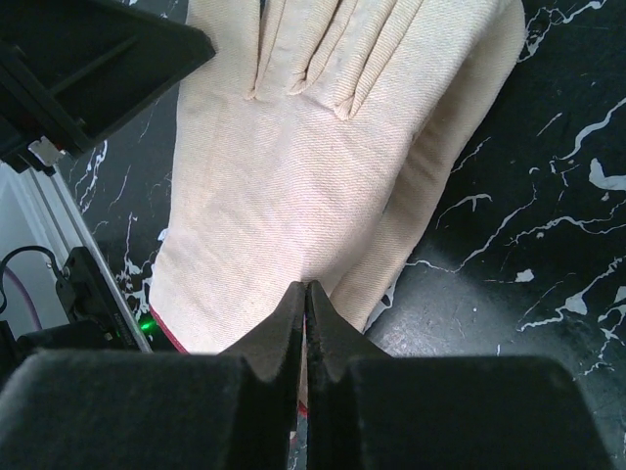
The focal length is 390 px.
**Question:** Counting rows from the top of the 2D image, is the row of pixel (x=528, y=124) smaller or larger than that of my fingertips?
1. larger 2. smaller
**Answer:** 2. smaller

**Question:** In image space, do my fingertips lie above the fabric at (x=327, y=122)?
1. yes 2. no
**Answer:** 2. no

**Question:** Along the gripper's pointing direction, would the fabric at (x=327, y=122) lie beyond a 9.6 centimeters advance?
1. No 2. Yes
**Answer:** 1. No

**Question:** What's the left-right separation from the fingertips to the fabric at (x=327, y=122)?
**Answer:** Right 0.8 centimeters.

